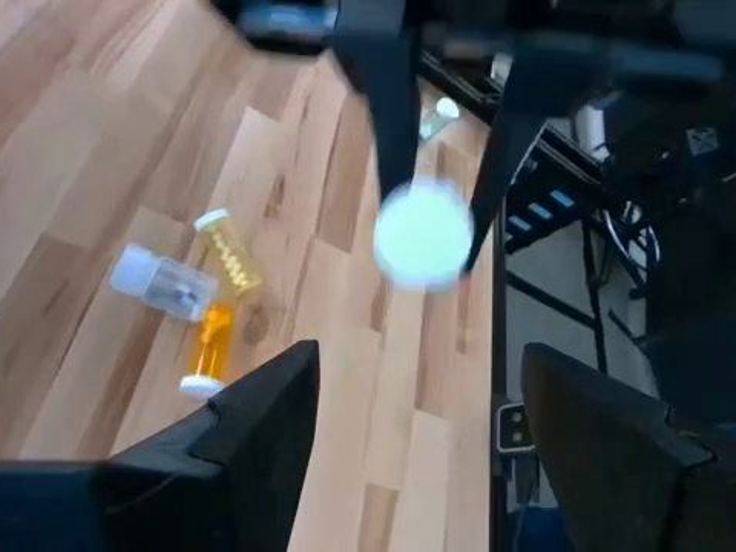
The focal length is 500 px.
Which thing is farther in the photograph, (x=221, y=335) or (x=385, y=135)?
(x=221, y=335)

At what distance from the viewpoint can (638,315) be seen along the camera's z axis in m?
2.407

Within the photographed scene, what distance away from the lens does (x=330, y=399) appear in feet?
1.310

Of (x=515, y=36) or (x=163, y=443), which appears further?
(x=515, y=36)

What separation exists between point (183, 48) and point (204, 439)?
0.463m

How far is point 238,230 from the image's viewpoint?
408mm

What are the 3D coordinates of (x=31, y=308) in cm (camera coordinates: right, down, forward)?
(-20.6, 2.0, 30.8)

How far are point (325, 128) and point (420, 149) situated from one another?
0.129 m

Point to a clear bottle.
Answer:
[161, 279]

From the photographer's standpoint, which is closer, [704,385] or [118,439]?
[118,439]

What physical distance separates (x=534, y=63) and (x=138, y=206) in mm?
304

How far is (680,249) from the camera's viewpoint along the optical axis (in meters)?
2.312

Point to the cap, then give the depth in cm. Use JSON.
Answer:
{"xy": [425, 238], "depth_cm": 13.2}

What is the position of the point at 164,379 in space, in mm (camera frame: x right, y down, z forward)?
(-136, 69, 336)

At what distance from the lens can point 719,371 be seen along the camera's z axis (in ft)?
6.503

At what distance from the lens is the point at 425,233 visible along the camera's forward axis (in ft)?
0.434

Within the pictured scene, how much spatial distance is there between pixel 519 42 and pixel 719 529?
15.4 cm

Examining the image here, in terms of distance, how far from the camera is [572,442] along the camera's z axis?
8.2 centimetres

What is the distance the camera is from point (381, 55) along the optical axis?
0.164m
